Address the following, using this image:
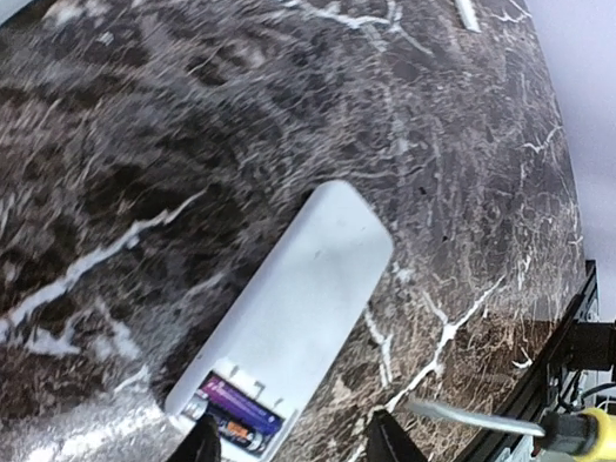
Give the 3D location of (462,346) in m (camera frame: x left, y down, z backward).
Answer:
(-0.116, 0.086, -0.279)

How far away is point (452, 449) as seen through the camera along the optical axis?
0.886ft

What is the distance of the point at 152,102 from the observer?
150 mm

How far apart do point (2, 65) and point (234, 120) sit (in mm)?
103

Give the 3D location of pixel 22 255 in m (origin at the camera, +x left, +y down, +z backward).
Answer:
(0.100, 0.010, -0.117)

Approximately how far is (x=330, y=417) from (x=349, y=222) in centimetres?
10.3

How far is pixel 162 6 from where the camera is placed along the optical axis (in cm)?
15.4

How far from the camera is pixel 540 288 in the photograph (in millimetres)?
387

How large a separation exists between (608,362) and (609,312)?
263 mm

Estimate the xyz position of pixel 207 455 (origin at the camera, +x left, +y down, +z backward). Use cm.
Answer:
(2.0, 4.7, -7.4)

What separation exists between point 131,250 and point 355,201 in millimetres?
103

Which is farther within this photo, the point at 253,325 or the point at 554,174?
the point at 554,174

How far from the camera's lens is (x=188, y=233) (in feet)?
0.520

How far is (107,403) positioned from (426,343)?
7.62 inches

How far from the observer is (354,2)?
0.232 m

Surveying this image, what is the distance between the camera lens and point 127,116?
144mm

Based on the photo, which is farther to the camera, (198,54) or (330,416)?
(330,416)

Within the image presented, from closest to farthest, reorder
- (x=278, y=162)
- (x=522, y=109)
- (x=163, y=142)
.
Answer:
1. (x=163, y=142)
2. (x=278, y=162)
3. (x=522, y=109)

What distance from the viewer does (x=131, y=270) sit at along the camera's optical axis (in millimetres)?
143

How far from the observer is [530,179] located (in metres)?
0.386

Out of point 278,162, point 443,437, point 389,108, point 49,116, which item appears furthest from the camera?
point 443,437

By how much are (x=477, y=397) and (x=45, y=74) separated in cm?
35.4
